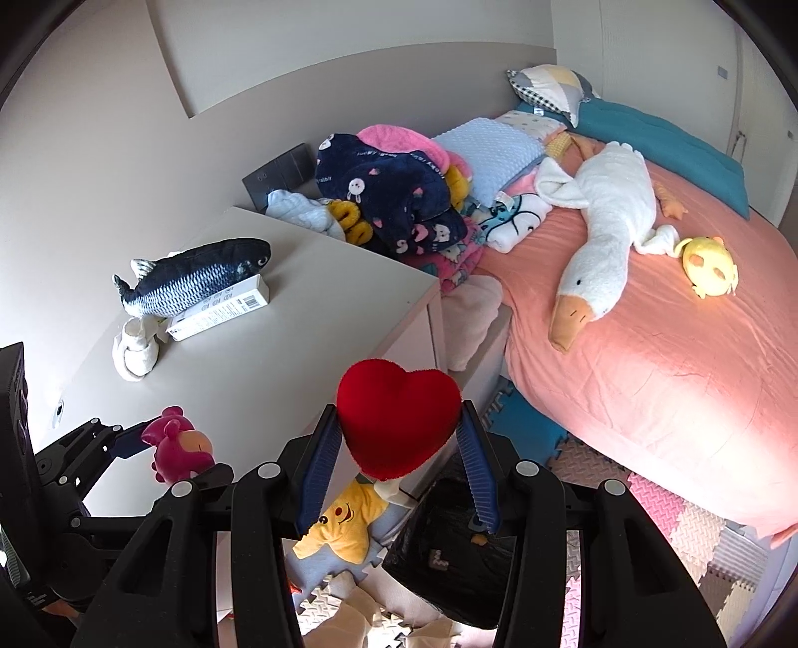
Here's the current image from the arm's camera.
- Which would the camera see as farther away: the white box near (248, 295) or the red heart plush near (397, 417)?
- It's the white box.
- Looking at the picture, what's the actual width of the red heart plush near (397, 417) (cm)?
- Maybe 4.3 cm.
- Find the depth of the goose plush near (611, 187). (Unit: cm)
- I'd estimate 59.3 cm.
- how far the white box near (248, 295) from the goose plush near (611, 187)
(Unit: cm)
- approx 85.0 cm
